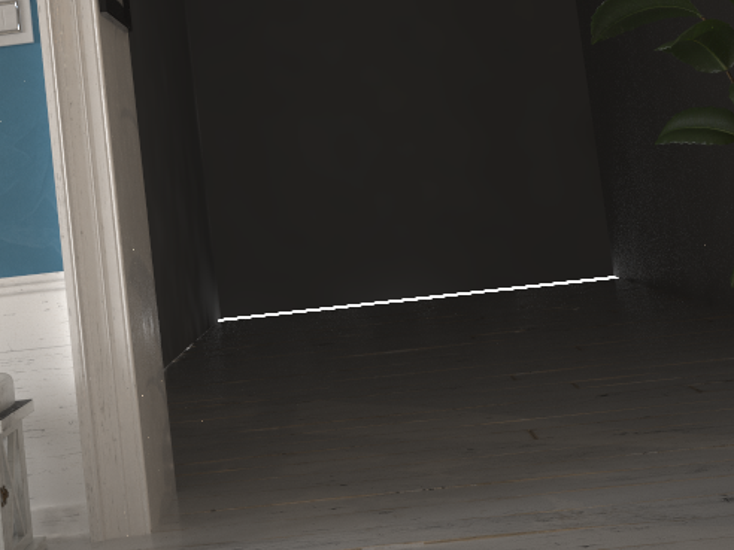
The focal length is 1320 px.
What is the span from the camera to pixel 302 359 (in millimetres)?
6063

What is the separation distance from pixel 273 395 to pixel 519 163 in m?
4.39

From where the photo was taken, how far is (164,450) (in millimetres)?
3292

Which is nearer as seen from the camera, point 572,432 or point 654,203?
point 572,432

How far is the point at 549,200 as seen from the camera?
355 inches

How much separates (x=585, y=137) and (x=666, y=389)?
4.94 m

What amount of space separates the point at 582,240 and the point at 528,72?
1.18m

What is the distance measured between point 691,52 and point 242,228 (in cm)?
658

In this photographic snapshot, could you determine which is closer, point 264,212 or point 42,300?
point 42,300

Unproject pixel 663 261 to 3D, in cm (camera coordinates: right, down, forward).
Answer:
(162, -9, 752)

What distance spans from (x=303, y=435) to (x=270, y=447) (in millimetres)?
179

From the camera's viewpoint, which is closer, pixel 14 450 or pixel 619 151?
pixel 14 450

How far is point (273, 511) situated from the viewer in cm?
310

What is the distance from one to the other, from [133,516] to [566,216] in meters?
6.36

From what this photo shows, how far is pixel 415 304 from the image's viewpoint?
8.44 m

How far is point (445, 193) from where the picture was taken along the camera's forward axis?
899 cm

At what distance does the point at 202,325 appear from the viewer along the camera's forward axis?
26.0 feet

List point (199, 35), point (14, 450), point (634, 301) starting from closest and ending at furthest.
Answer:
point (14, 450), point (634, 301), point (199, 35)

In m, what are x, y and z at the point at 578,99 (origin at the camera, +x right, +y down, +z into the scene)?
(1.42, -1.19, 8.97)

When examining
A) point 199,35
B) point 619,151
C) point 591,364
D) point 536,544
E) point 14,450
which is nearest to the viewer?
point 536,544

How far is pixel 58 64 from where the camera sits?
2926 mm

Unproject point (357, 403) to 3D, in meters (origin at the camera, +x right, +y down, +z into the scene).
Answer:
(-0.04, 0.43, 4.61)

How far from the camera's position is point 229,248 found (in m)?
9.00
